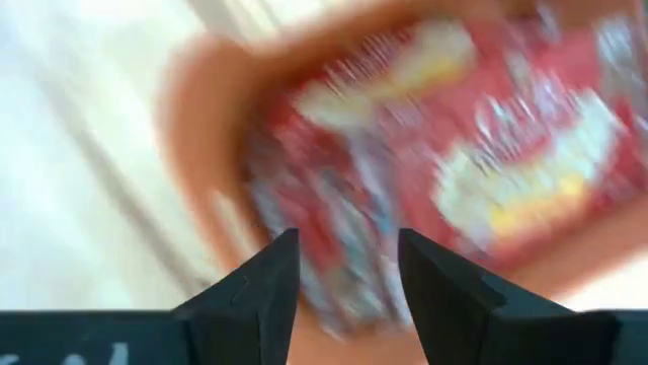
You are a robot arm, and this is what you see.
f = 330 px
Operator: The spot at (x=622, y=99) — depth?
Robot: 21.0 cm
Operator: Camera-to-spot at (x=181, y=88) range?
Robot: 24.2 cm
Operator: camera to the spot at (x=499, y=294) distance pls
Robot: 6.4 cm
